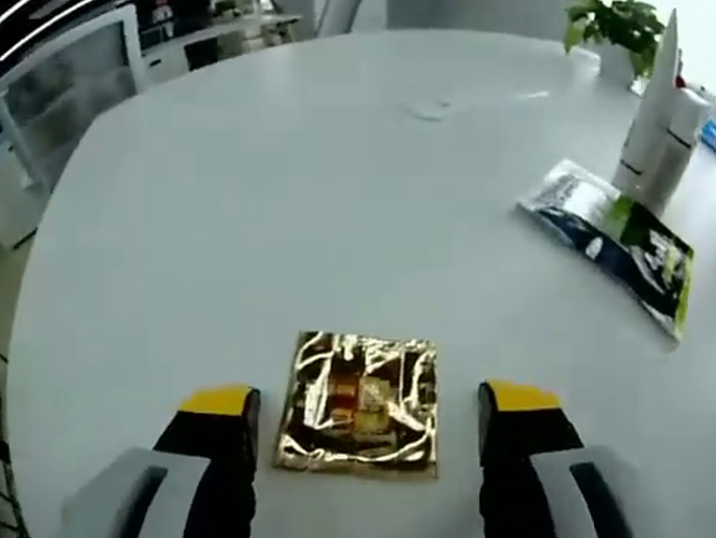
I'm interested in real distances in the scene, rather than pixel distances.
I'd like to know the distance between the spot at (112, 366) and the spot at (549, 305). 24.0 centimetres.
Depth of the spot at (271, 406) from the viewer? 12.1 centimetres.
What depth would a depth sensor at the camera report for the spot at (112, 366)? 12.7 centimetres.
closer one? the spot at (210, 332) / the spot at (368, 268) The spot at (210, 332).
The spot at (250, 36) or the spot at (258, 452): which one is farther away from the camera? The spot at (250, 36).
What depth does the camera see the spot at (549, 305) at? 14.4 centimetres.
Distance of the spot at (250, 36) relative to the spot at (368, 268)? 426.8 centimetres.
